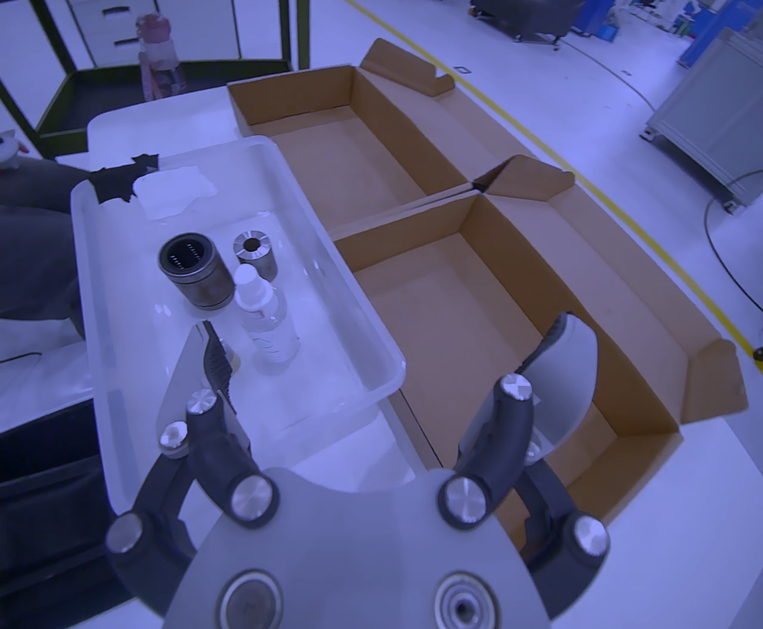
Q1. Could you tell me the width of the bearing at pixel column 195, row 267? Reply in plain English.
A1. Looks like 0.049 meters.

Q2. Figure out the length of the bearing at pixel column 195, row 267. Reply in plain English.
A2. Probably 0.083 meters.

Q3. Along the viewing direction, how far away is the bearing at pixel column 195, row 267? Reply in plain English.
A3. Estimated at 0.256 meters.

